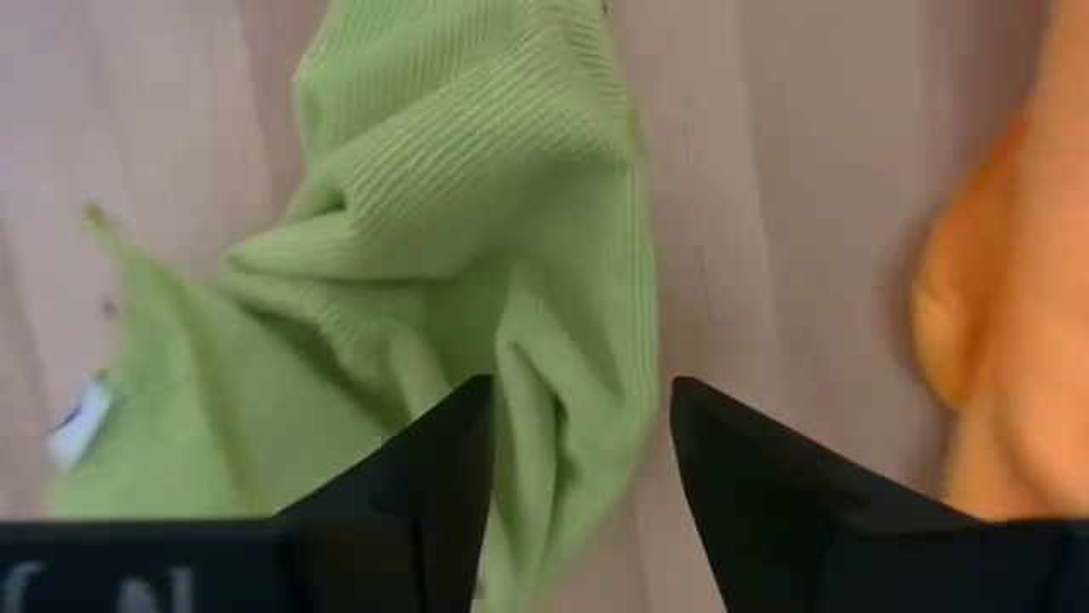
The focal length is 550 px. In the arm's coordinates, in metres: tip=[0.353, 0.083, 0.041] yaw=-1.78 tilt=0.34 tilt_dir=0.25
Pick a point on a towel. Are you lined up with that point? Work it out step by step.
Towel: pixel (451, 264)
Spot straight below the gripper: (604, 383)
Gap right in the picture ≈ -0.035 m
Gap up in the picture ≈ 0.027 m
Picture right, in the arm's axes = (cos(yaw), sin(yaw)) = (cos(-1.78), sin(-1.78)) = (-0.208, -0.978)
Picture up, in the arm's axes = (-sin(yaw), cos(yaw)) = (0.978, -0.208)
Move = gap right × picture right + gap up × picture up = -0.035 × (-0.208, -0.978) + 0.027 × (0.978, -0.208) = (0.034, 0.029) m
Target = tip + move = (0.353, 0.083) + (0.034, 0.029) = (0.387, 0.112) m
Distance to move = √(0.034² + 0.029²) = 0.045 m
Lined up (within 0.02 m)? 0.045 ≥ 0.02, so no
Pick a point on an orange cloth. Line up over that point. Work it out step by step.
Orange cloth: pixel (999, 297)
Spot straight below the gripper: (604, 383)
Gap right in the picture ≈ 0.093 m
Gap up in the picture ≈ 0.020 m
Picture right, in the arm's axes = (cos(yaw), sin(yaw)) = (cos(-1.78), sin(-1.78)) = (-0.208, -0.978)
Picture up, in the arm's axes = (-sin(yaw), cos(yaw)) = (0.978, -0.208)
Move = gap right × picture right + gap up × picture up = 0.093 × (-0.208, -0.978) + 0.020 × (0.978, -0.208) = (0.000, -0.095) m
Target = tip + move = (0.353, 0.083) + (0.000, -0.095) = (0.353, -0.012) m
Distance to move = √(0.000² + (-0.095)²) = 0.095 m
Already lined up (within 0.02 m)? 0.095 ≥ 0.02, so no
